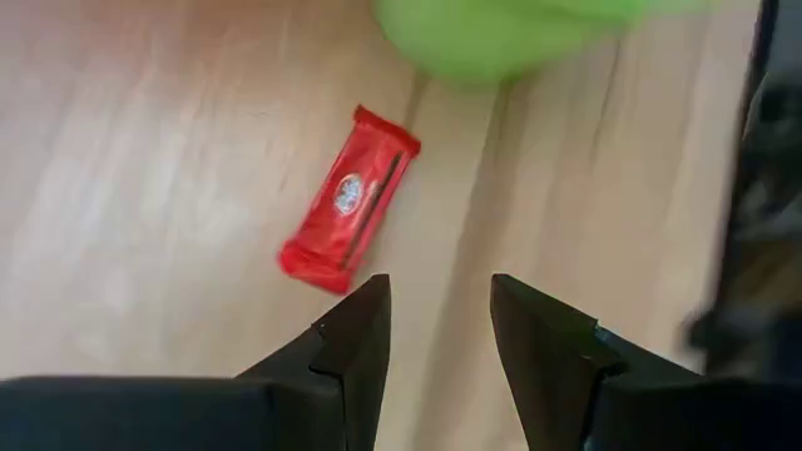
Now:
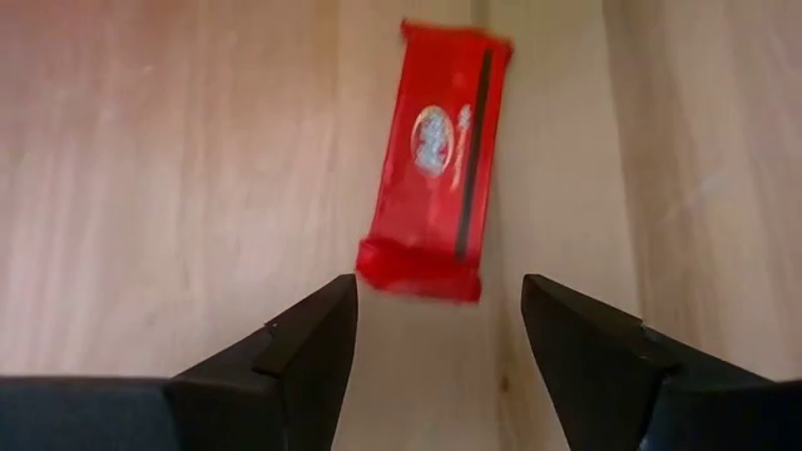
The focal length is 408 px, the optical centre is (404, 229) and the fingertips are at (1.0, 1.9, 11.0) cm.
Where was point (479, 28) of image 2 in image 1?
[404, 128]
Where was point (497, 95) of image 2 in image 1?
[397, 179]
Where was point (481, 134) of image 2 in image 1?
[379, 200]
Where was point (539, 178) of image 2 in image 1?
[405, 237]
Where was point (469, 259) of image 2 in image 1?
[348, 269]
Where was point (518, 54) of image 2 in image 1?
[421, 155]
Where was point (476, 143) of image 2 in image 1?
[374, 204]
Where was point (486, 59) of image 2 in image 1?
[398, 156]
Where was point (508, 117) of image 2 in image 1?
[398, 196]
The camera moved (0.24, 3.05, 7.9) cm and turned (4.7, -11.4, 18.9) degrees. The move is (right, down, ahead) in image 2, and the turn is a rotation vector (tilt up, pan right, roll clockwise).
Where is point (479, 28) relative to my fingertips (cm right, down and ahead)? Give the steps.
In image 1: (404, 128)
Lens distortion: small
Corrected for the turn = (404, 128) rotated by (-4.7, 11.4, -18.9) degrees = (457, 154)
Disparity in y = 154 - 28 = 126 px
Pixels from centre = 154 - 229 = -75 px
Depth = (focal length × move down - pixels from centre × move ahead) / disparity = (408 × 3.05 - (-75) × 7.9) / 126 = (1244.4 - (-592.5)) / 126 = 1836.9 / 126 = 14.6 cm
Right of the camera = (x - centre x) × depth / focal length = (479 - 404) × 14.6 / 408 = 2.7 cm
Down from the camera = (y - centre y) × depth / focal length = (28 - 229) × 14.6 / 408 = -7.2 cm
Offset = (right, down, depth) - fingertips = (2.7, -7.2, 14.6) - (1.0, 1.9, 11.0) = (1.7, -9.1, 3.6) cm
Between the fingers? no
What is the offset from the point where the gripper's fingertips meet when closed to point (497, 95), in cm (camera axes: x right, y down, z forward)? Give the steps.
In image 1: (397, 179)
Lens distortion: small
Corrected for the turn = (397, 179) rotated by (-4.7, 11.4, -18.9) degrees = (467, 203)
Disparity in y = 203 - 95 = 108 px
Pixels from centre = 203 - 229 = -26 px
Depth = (focal length × move down - pixels from centre × move ahead) / disparity = (408 × 3.05 - (-26) × 7.9) / 108 = (1244.4 - (-205.4)) / 108 = 1449.8 / 108 = 13.4 cm
Right of the camera = (x - centre x) × depth / focal length = (497 - 404) × 13.4 / 408 = 3.1 cm
Down from the camera = (y - centre y) × depth / focal length = (95 - 229) × 13.4 / 408 = -4.4 cm
Offset = (right, down, depth) - fingertips = (3.1, -4.4, 13.4) - (1.0, 1.9, 11.0) = (2.1, -6.3, 2.4) cm
Between the fingers? no
